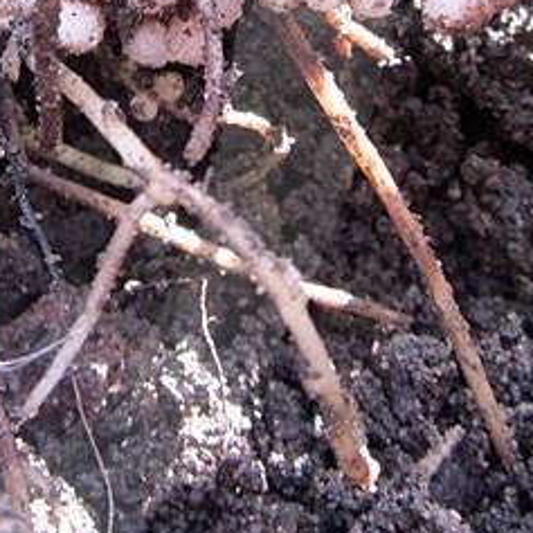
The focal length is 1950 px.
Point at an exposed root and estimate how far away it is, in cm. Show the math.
Pixel: (403, 223)
Endpoints: (286, 16), (516, 457)
Apparent span = √((516 - 286)² + (457 - 16)²) = 497 px
Real span ≈ 4.0 cm
Distance = focal length × real span / apparent span = 1950 × 4.0 / 497 = 15.7 cm
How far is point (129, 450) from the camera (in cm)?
15.7
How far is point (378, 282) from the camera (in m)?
0.17
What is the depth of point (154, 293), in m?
0.17
